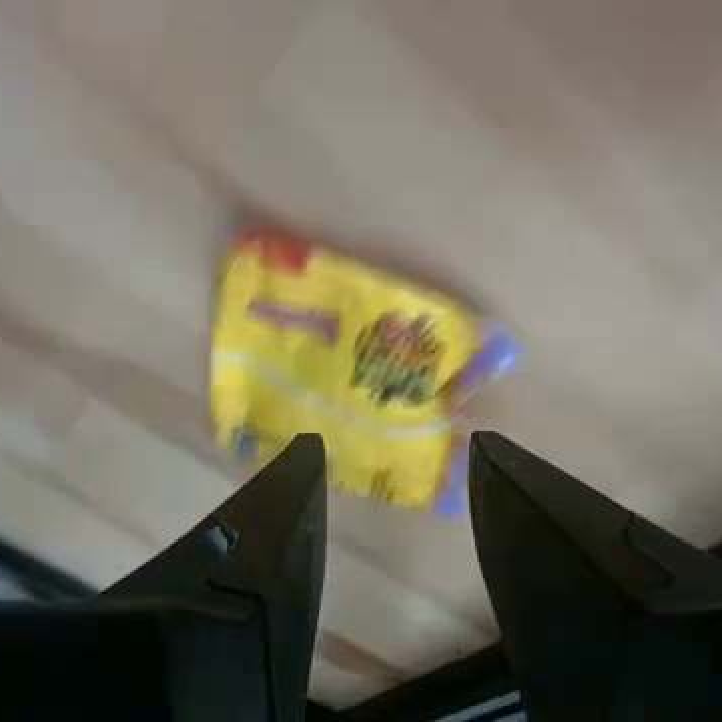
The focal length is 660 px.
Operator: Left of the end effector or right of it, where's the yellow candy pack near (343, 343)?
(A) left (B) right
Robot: A
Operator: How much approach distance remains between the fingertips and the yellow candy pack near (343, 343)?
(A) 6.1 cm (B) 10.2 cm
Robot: A
